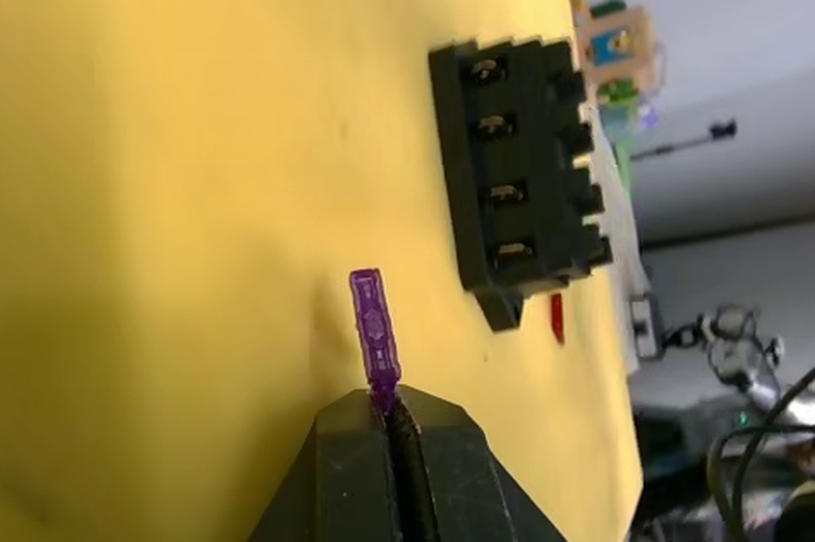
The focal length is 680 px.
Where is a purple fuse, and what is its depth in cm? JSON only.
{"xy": [374, 325], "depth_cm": 9.3}
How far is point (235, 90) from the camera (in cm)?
9.7
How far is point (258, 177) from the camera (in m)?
0.098
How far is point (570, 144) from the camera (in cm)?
18.1
